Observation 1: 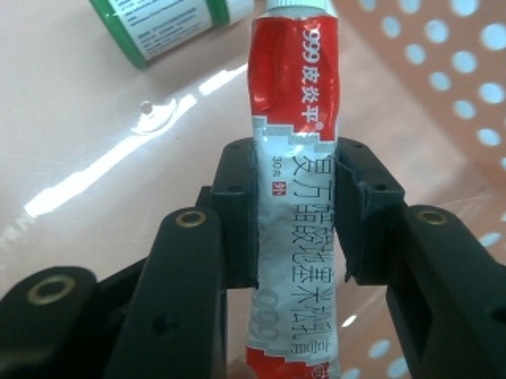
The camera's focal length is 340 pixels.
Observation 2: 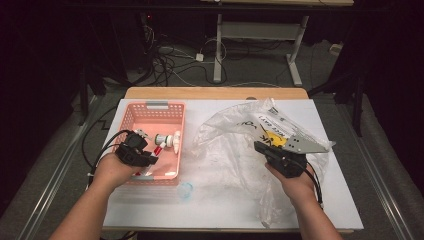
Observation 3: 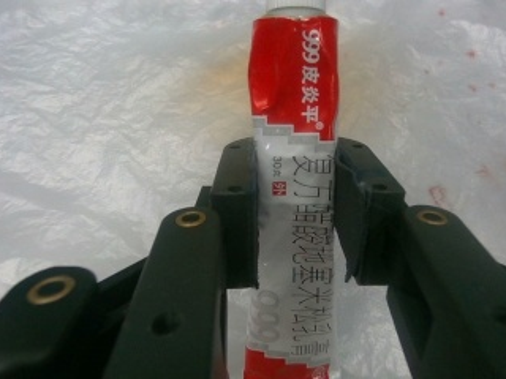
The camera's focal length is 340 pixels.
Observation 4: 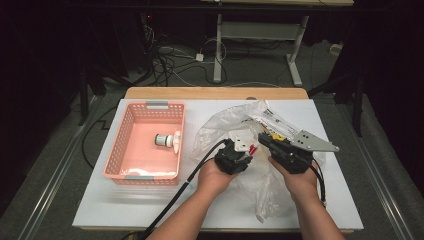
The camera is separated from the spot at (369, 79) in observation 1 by 0.155 m.
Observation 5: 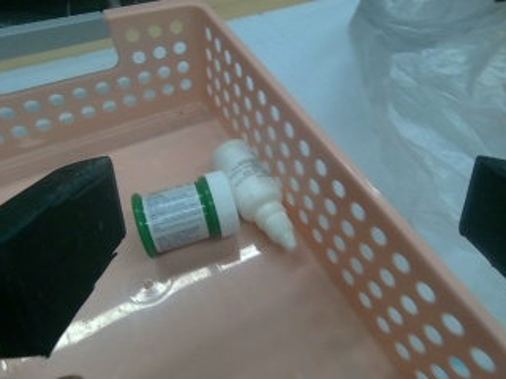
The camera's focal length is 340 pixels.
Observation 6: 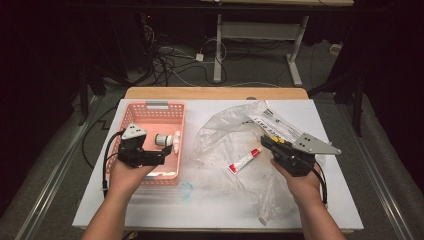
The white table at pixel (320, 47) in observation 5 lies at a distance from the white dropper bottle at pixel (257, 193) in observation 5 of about 0.215 m.
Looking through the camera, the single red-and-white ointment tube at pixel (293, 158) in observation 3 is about 0.089 m away.
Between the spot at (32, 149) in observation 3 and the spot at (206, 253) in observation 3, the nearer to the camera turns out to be the spot at (206, 253) in observation 3.
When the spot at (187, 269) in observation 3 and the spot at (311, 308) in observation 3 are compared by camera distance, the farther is the spot at (311, 308) in observation 3.
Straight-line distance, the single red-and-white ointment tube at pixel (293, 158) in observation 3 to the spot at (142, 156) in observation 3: 0.098 m.
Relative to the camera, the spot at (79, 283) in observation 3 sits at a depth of 0.063 m.
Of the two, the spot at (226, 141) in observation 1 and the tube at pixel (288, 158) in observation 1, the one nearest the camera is the tube at pixel (288, 158) in observation 1.
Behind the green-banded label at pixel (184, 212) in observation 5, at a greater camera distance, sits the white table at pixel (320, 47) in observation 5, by 0.155 m.
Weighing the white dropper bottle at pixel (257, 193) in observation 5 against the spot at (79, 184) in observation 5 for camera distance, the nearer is the spot at (79, 184) in observation 5.
